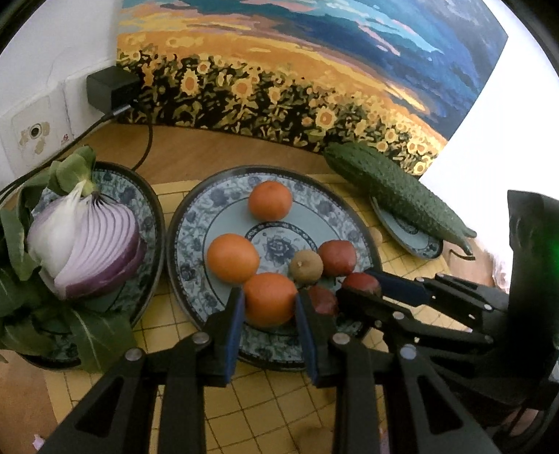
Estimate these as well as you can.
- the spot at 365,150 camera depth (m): 0.25
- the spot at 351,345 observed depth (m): 0.07
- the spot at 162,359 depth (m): 0.06
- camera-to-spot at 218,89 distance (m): 0.22
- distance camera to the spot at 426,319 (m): 0.19
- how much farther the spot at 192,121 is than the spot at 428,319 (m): 0.05
